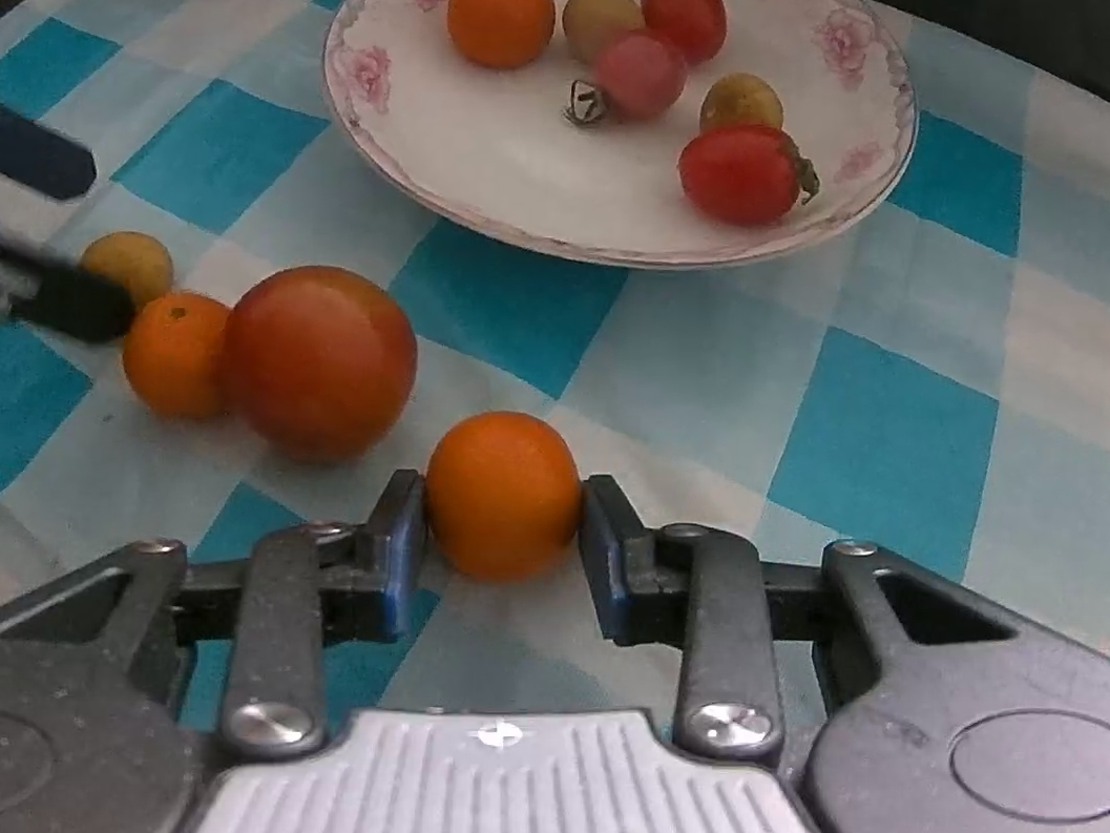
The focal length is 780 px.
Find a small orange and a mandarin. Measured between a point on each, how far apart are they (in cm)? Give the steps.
Small orange: pixel (505, 493), depth ≈ 12.6 cm
Mandarin: pixel (176, 354), depth ≈ 16.3 cm
Gap in the image plane ≈ 7.5 cm
Depth gap = 16.3 - 12.6 = 3.7 cm
Distance = √(gap in the image plane² + depth gap²) = √(7.5² + 3.7²) = 8.4 cm
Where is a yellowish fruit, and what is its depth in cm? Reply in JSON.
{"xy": [132, 262], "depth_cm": 18.4}
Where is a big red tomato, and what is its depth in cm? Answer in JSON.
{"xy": [321, 359], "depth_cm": 14.9}
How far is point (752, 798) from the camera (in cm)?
4.8
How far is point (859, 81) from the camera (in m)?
0.218
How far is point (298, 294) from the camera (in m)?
0.154
